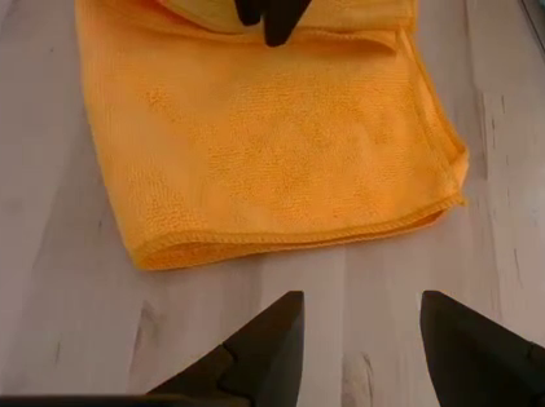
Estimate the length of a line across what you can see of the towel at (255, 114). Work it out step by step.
True size ≈ 19.3 cm
Edges: (94, 139), (432, 87)
Size in pixels = √((432 − 94)² + (139 − 87)²) = 342 px
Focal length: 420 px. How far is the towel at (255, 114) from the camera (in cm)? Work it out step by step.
Depth = focal length × true size / size in pixels = 420 × 19.3 / 342 = 23.7 cm
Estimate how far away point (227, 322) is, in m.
0.19
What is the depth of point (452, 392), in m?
0.09
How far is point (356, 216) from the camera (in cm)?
21.9
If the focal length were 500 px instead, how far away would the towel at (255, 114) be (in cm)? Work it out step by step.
Depth = focal length × true size / size in pixels = 500 × 19.3 / 342 = 28.2 cm
